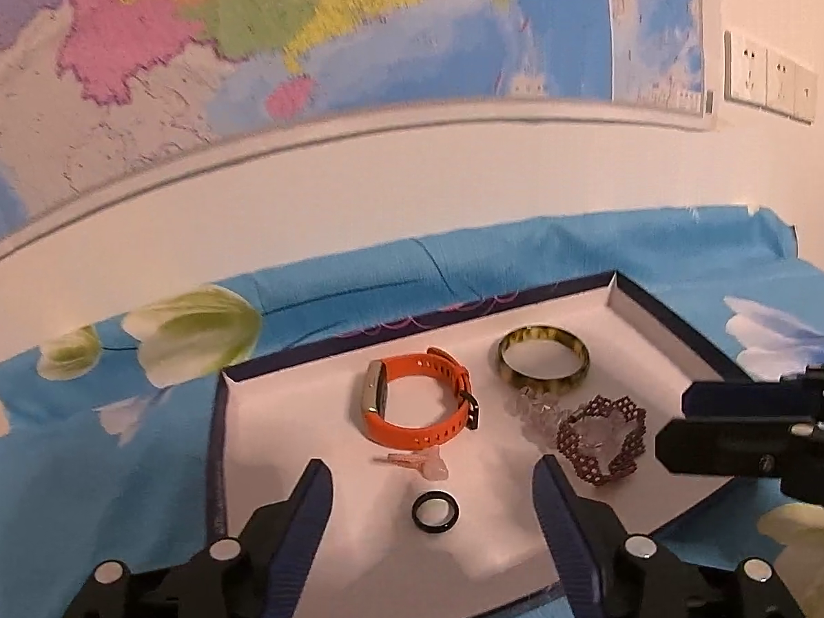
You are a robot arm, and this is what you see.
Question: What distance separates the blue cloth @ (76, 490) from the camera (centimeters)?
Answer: Its depth is about 19.8 centimeters.

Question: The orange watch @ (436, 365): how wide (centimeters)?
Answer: I'd estimate 6.2 centimeters.

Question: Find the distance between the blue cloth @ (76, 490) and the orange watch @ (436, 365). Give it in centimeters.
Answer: Best guess: 26.1 centimeters.

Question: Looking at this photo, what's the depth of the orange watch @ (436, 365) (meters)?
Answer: Looks like 0.260 meters.

